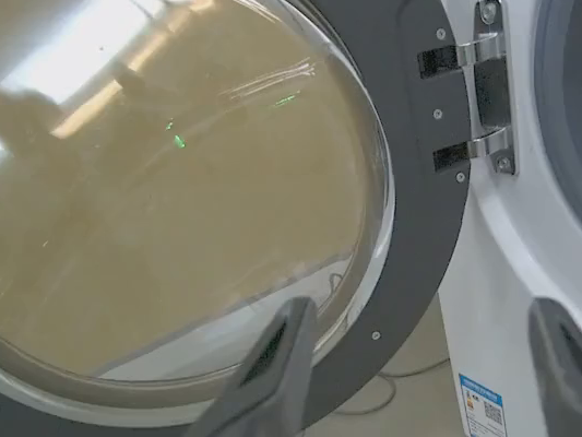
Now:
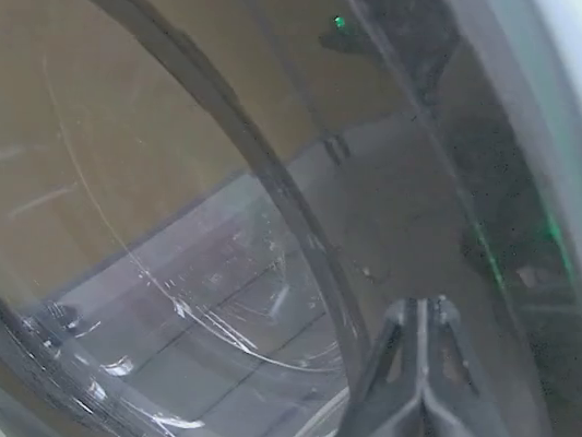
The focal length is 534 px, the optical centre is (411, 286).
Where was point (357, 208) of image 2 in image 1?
out of view
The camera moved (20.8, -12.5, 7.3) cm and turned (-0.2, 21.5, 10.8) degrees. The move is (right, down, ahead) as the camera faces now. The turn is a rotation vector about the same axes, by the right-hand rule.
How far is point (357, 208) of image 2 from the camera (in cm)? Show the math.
Same point in image 1: out of view, so can't triangulate
Estimated depth ≈ 12.5 cm
